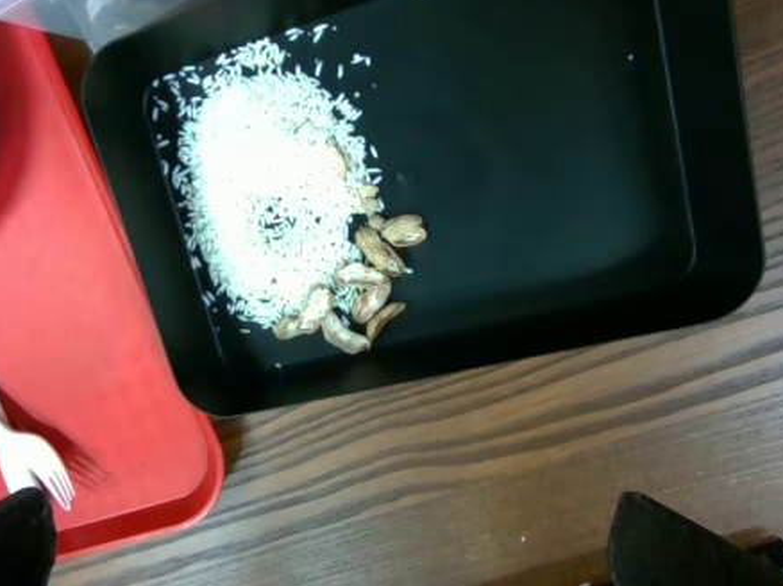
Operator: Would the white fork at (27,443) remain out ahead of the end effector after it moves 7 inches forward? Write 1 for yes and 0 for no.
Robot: 1
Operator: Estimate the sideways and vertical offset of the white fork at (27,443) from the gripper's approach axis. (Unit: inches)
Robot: Left 7.4 inches / down 6.0 inches.
